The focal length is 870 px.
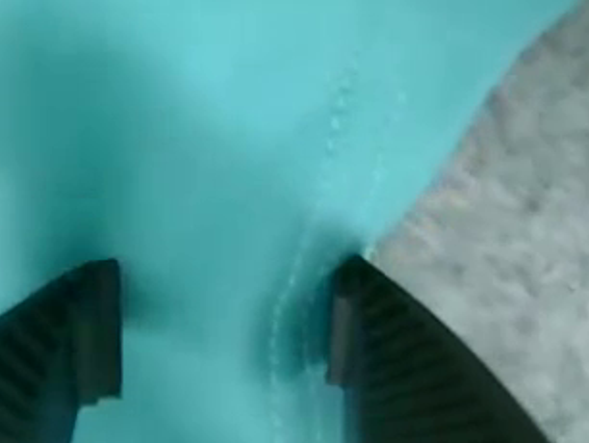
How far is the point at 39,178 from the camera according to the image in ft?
0.36

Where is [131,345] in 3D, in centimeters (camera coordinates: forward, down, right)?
(12.5, 1.8, -2.3)

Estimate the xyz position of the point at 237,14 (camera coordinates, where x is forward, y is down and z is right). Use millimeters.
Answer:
(103, -25, -7)

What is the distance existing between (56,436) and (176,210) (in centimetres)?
3.2

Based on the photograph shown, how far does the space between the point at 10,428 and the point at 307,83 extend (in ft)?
0.17

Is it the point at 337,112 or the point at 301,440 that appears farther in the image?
the point at 301,440

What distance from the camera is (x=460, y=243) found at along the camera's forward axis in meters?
0.13

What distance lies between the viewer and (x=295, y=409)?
13.4 centimetres

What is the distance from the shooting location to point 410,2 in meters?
0.11

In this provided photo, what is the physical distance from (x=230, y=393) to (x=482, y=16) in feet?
0.21

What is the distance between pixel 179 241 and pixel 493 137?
0.146 ft

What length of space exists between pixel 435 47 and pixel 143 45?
0.118 ft

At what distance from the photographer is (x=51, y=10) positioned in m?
0.10

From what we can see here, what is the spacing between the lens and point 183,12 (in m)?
0.10

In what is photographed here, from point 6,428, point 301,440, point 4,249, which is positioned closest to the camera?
point 6,428

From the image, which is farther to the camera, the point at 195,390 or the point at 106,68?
the point at 195,390

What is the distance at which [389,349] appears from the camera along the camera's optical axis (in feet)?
0.36

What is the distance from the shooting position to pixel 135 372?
0.419ft

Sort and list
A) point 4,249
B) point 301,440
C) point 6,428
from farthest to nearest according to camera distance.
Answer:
1. point 301,440
2. point 4,249
3. point 6,428

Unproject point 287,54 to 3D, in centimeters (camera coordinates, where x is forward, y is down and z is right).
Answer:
(10.6, -2.0, -0.1)

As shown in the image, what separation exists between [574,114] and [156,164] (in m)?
0.06

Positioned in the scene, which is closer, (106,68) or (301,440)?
(106,68)

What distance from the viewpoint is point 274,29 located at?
0.343 feet
